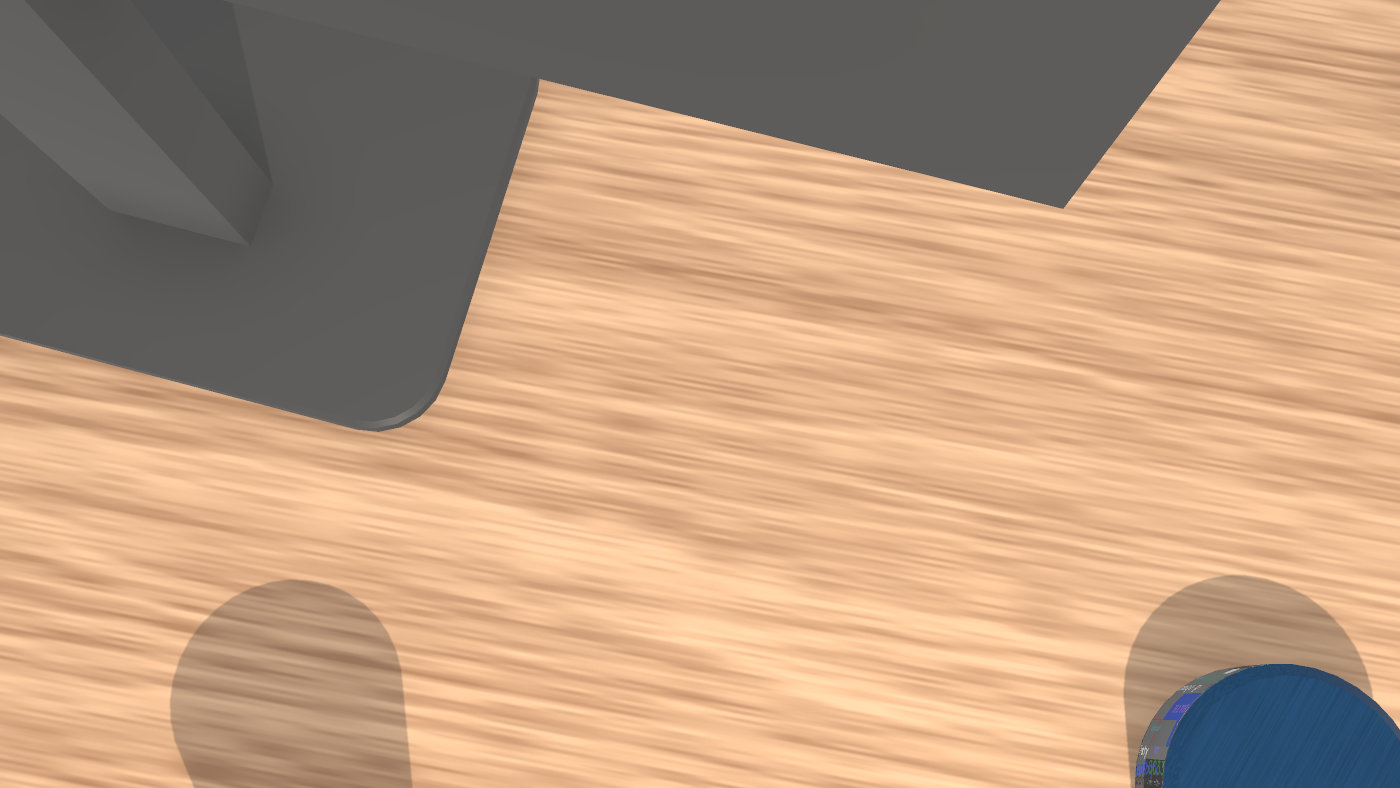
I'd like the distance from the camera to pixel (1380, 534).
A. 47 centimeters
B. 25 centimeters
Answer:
A.
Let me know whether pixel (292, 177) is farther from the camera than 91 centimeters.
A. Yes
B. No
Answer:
B.
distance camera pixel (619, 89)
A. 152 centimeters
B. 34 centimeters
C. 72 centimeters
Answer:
B.
